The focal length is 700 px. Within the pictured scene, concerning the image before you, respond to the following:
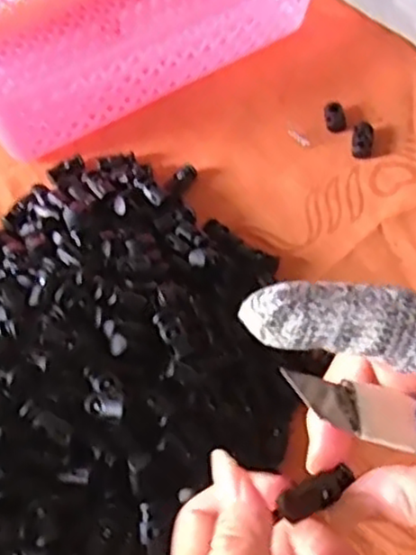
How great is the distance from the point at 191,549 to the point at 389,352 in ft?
0.331

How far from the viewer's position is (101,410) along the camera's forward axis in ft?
1.050

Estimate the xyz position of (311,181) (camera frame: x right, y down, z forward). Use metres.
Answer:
(0.070, -0.065, 0.479)

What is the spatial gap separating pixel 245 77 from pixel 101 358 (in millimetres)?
291

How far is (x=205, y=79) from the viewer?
0.543m

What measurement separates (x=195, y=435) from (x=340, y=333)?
158mm

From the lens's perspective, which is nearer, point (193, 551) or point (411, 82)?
point (193, 551)

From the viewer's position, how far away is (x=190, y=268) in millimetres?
410

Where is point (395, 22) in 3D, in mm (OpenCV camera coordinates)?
(417, -564, 1592)

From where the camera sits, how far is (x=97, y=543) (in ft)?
0.999

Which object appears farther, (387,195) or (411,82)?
(411,82)

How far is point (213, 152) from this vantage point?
49.4cm

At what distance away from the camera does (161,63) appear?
49.3 cm

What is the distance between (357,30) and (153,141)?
19.8 cm

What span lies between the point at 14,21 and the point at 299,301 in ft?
1.614

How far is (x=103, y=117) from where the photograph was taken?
20.19 inches

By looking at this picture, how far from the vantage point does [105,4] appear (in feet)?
1.995

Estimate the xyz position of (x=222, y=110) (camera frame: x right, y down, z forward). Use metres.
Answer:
(0.011, -0.122, 0.520)

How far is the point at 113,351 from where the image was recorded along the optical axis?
0.347m

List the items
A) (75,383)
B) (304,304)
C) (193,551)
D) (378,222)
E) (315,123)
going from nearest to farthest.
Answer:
(304,304) → (193,551) → (75,383) → (378,222) → (315,123)

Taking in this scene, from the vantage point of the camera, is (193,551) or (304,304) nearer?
(304,304)

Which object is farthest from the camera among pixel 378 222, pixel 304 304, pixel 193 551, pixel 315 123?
pixel 315 123

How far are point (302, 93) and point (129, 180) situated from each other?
153 mm
